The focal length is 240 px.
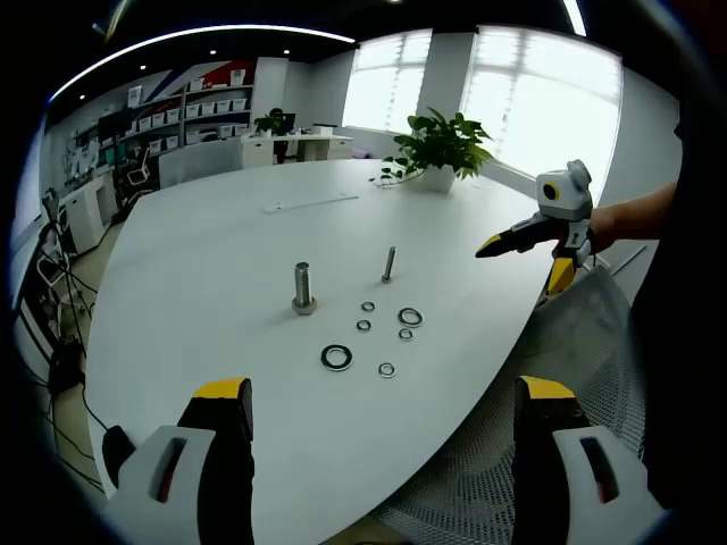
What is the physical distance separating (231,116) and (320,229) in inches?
182.96

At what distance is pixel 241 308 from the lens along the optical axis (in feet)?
0.889

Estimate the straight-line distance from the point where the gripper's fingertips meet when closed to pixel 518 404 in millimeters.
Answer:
68

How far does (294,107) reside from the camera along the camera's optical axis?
3946mm

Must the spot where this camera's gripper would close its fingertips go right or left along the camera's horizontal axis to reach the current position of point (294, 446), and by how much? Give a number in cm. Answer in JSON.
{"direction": "left", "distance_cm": 7.3}

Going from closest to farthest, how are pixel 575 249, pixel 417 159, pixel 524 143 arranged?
pixel 575 249 → pixel 417 159 → pixel 524 143

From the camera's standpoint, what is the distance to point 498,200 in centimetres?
103.9

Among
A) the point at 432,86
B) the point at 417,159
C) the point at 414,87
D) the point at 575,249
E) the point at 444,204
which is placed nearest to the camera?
the point at 575,249

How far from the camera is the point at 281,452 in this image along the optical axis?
0.499 ft

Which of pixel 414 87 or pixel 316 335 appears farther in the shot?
pixel 414 87

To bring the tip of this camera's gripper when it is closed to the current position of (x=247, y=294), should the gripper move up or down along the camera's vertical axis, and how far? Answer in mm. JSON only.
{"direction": "up", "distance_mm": 36}

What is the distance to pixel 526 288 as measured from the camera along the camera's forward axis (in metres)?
0.420

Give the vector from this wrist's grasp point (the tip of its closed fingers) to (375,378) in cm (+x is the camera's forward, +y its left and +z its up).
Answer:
(11.6, 0.5, -4.4)

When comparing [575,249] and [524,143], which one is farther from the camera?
[524,143]

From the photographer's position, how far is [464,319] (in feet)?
1.058

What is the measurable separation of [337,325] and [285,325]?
6.3cm

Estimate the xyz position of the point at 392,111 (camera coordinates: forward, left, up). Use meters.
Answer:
(3.041, -0.238, 2.546)

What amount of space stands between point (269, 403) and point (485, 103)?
3200 millimetres

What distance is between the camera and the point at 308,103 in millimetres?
3866

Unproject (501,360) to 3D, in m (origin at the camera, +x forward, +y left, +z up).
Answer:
(0.265, -0.159, -0.105)

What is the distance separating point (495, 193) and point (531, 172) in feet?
4.927

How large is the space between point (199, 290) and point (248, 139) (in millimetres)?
2580

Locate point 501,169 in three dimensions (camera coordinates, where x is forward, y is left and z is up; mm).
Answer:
(2233, -1390, 1212)

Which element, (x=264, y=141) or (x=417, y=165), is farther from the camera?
(x=264, y=141)

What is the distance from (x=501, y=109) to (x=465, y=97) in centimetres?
49.1

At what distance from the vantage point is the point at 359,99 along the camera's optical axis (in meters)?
3.279

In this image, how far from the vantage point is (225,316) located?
25.5cm
